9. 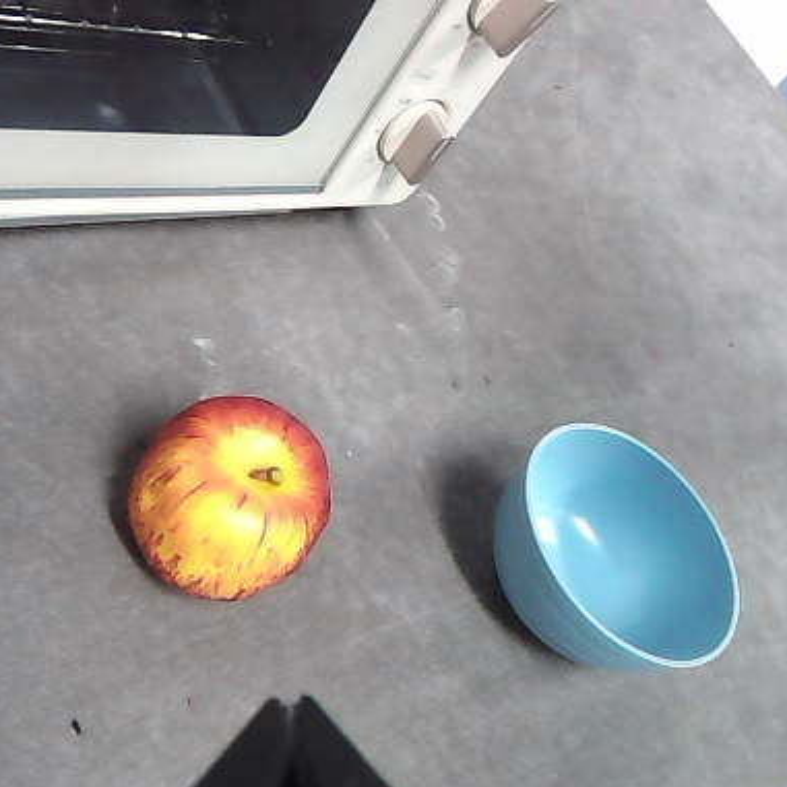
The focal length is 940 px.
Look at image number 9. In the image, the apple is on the left.
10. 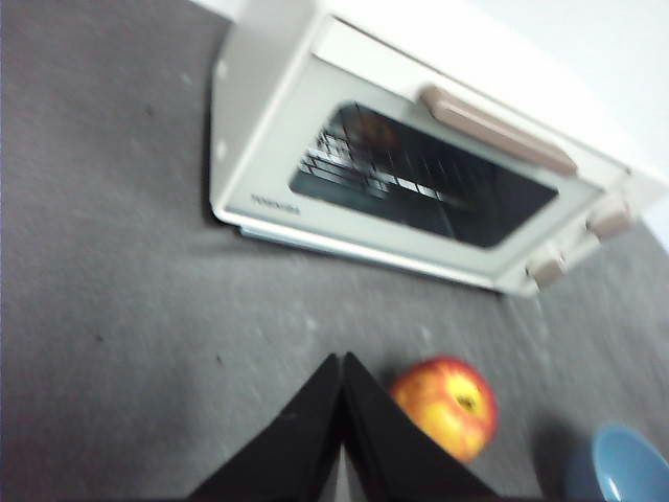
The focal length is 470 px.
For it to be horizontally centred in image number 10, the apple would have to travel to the left.
